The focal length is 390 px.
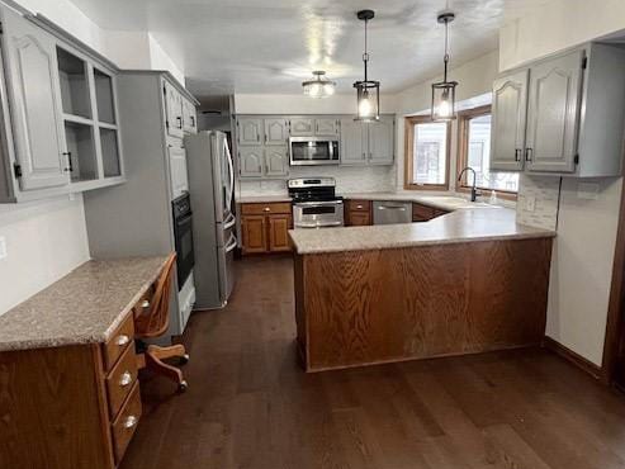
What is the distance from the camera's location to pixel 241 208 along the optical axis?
5.56 m

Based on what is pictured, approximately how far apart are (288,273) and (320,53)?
262 cm

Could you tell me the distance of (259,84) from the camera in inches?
195

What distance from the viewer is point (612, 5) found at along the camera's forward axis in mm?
2010

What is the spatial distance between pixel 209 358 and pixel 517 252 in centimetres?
240

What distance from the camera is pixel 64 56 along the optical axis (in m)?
2.07

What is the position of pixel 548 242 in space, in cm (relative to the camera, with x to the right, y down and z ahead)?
(174, 6, 284)

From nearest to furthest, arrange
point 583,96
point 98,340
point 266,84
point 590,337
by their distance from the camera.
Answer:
point 98,340
point 583,96
point 590,337
point 266,84

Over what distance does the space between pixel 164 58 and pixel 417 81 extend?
123 inches

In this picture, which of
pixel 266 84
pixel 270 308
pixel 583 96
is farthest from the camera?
pixel 266 84

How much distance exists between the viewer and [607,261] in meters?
2.40

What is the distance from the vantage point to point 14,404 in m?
1.66

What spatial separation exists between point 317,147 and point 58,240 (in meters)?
3.90

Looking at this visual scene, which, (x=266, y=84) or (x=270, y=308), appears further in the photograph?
(x=266, y=84)

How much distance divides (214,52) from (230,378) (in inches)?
108

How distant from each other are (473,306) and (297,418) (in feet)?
4.94

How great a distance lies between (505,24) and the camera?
285 cm

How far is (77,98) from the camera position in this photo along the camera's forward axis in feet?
7.65

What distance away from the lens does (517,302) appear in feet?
9.59

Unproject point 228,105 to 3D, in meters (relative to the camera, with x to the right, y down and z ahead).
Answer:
(-1.34, -2.07, 6.22)

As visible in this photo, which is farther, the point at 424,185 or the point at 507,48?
the point at 424,185

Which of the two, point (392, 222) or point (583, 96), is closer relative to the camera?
point (583, 96)

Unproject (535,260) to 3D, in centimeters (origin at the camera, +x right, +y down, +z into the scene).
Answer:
(165, 19, 286)
